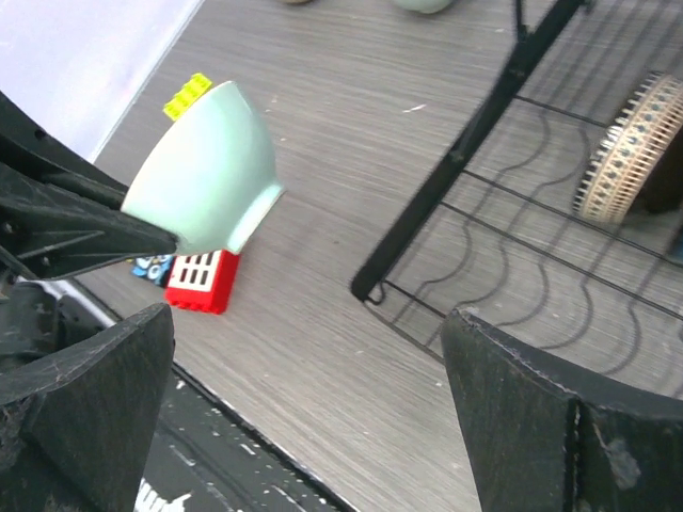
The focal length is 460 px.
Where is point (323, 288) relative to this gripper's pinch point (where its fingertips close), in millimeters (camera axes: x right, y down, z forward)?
(-7, 13, 324)

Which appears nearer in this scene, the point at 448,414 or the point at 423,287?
the point at 448,414

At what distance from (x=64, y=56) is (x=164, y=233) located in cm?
59.2

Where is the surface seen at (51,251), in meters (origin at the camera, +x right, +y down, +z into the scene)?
(-0.157, -0.003, 0.240)

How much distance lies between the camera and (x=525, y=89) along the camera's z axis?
0.474 meters

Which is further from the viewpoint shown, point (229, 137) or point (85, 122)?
point (85, 122)

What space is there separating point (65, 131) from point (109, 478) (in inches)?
29.84

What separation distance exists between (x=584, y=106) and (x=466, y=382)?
40.1 cm

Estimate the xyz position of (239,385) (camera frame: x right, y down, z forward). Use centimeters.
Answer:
(-10.5, 13.3, 46.6)

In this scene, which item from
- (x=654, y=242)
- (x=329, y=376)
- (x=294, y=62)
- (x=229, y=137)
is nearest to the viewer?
(x=229, y=137)

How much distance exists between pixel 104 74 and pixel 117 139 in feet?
0.441

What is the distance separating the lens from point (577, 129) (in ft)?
1.398

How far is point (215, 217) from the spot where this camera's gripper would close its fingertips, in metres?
0.123

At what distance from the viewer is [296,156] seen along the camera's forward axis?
0.543 metres

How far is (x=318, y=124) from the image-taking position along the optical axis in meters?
0.550

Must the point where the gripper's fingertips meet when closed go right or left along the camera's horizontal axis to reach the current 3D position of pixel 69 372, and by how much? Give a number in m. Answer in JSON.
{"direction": "left", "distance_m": 0.041}

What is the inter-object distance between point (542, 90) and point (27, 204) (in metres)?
0.452

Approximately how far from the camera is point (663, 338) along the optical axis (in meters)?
0.355

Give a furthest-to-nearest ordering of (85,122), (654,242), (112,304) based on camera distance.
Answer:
(85,122), (112,304), (654,242)

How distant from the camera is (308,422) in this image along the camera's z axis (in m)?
0.430

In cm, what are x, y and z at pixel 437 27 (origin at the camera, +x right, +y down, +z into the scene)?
(10.9, -26.4, 54.0)

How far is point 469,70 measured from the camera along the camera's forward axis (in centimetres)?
50.5

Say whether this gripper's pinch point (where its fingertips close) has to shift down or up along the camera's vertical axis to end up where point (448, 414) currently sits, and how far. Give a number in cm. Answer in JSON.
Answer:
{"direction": "down", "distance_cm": 11.4}

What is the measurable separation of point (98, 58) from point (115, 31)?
0.050 metres

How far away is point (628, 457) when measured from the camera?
6.4 centimetres

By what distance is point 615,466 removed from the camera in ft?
0.219

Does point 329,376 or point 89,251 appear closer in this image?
point 89,251
